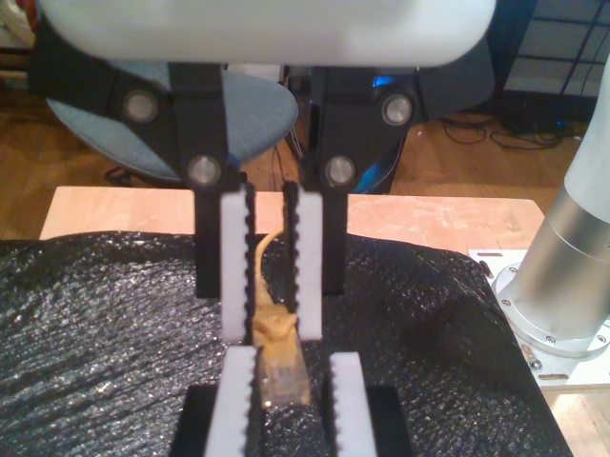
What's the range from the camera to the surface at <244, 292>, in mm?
Looks like 140 millimetres.
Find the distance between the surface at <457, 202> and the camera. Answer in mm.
Roughly 806 millimetres from the viewpoint.
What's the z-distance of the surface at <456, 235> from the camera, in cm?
Around 74.6 centimetres.
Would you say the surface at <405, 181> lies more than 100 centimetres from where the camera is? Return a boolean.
true
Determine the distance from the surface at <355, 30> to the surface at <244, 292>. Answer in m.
Looks like 0.068 metres.
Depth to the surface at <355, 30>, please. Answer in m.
It's 0.099 metres away.
